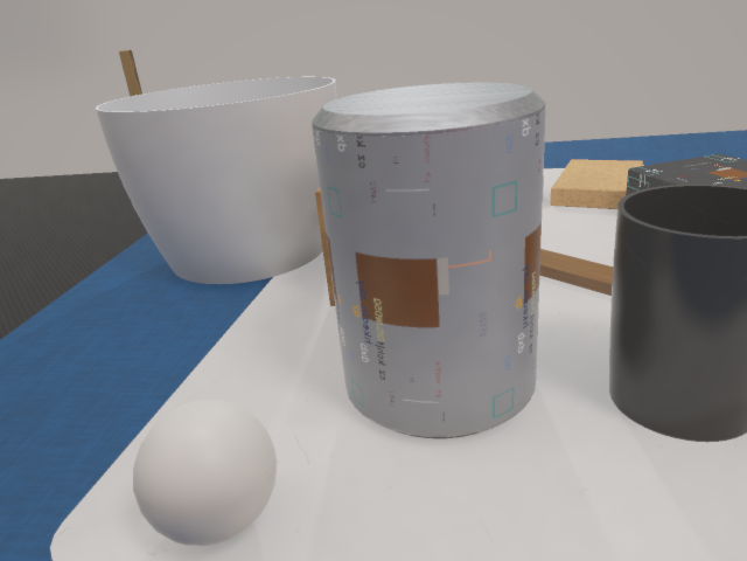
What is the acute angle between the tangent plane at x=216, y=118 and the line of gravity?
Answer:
About 1°
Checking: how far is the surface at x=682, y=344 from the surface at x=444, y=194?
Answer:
About 0.087 metres
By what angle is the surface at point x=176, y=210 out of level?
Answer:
About 80°
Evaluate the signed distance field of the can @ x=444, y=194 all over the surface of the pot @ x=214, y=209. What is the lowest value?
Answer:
About 0.093 metres
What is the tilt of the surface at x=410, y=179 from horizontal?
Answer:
About 90°
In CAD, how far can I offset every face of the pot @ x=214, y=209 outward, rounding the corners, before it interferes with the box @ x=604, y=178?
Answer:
About 0.155 metres
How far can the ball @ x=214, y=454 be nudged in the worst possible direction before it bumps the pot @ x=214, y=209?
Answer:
About 0.150 metres
